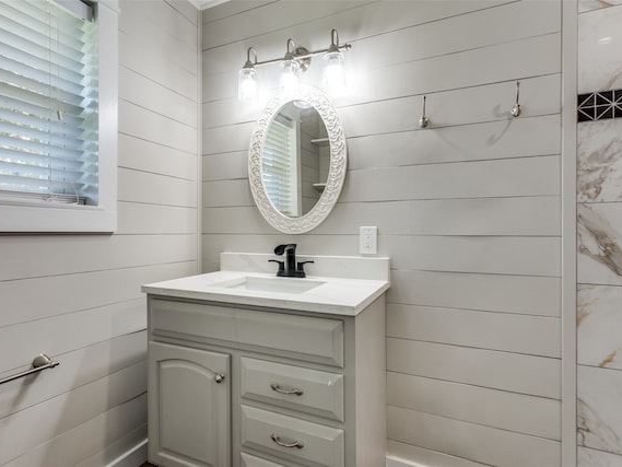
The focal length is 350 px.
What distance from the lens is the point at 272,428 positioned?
4.04ft

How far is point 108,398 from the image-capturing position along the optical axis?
151 cm

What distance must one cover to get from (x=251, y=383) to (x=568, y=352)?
118cm

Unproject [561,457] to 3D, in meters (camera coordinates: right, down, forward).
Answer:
(0.94, 0.84, 1.33)

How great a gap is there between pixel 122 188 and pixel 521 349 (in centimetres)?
181

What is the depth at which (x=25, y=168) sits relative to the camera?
4.02 feet

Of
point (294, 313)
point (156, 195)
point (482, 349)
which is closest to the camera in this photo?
point (294, 313)

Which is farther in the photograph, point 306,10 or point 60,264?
point 306,10

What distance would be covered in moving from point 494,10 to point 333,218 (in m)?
1.06

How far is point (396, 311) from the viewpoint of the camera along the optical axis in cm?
158

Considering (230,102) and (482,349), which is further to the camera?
(230,102)

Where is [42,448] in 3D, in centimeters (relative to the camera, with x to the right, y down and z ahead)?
(-100, 80, 126)

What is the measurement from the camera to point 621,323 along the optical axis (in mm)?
1263

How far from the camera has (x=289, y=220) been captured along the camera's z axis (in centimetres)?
177

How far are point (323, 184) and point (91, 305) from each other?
3.77 ft

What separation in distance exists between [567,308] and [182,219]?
1795 millimetres

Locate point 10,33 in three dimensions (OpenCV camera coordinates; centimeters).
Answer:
(-105, -70, 118)

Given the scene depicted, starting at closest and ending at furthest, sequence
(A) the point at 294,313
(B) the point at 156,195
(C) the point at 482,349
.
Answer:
1. (A) the point at 294,313
2. (C) the point at 482,349
3. (B) the point at 156,195

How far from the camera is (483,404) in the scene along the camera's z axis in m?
1.44

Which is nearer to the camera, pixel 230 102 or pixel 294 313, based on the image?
pixel 294 313

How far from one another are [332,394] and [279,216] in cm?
92

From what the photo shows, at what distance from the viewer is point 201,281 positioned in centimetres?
156

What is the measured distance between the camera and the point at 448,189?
1.49 m
